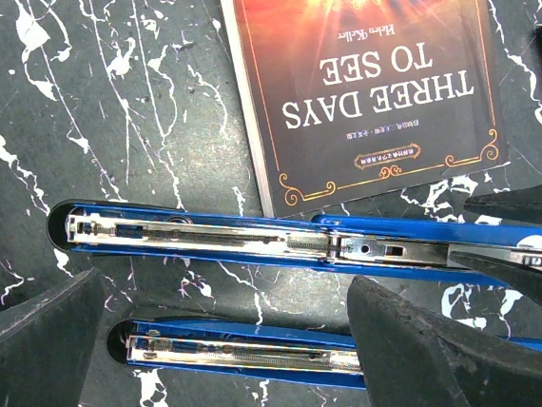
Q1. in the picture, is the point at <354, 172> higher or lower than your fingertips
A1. Higher

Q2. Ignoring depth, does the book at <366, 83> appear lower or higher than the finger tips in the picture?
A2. Higher

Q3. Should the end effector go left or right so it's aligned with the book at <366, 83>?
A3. Right

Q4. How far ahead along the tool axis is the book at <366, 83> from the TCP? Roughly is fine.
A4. 5in

